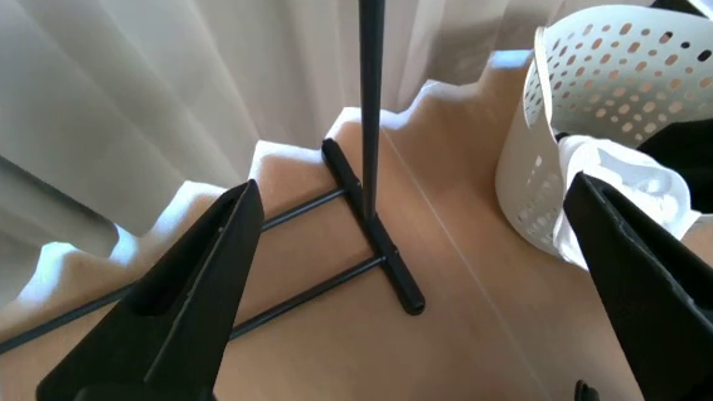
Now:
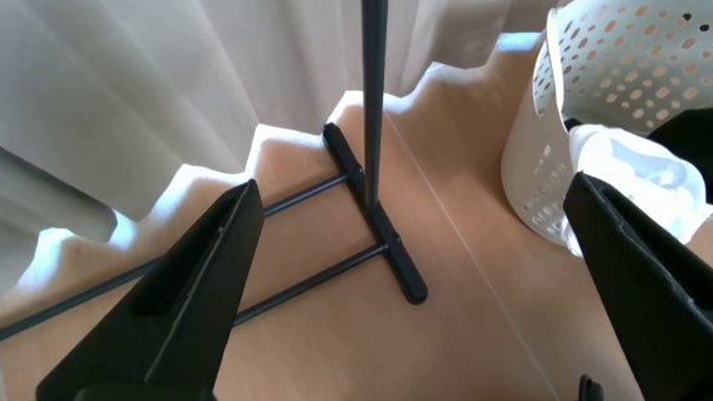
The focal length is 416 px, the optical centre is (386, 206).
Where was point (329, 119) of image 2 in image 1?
[327, 134]
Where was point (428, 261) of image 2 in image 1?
[426, 272]
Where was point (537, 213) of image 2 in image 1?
[531, 224]
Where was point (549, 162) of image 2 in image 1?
[541, 172]
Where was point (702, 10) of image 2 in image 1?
[682, 29]
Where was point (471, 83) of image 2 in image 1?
[466, 100]
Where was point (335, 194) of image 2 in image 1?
[334, 207]
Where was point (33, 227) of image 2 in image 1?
[36, 241]
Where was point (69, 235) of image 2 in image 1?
[72, 249]
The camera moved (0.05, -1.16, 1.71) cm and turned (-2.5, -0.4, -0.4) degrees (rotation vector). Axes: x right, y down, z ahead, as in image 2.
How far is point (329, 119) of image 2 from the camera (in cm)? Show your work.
Match in image 1: (327, 134)
Lens distortion: small
With the camera's turn undone = (327, 134) rotated by (2.5, 0.4, 0.4) degrees = (330, 115)
Shift in y = 115 - 119 = -4 px, too small to triangulate
Depth: about 91.8 cm
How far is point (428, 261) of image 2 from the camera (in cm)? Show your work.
Match in image 1: (426, 272)
Lens distortion: small
With the camera's turn undone = (426, 272) rotated by (2.5, 0.4, 0.4) degrees = (428, 254)
Shift in y = 254 - 261 = -7 px, too small to triangulate
Depth: about 82.1 cm
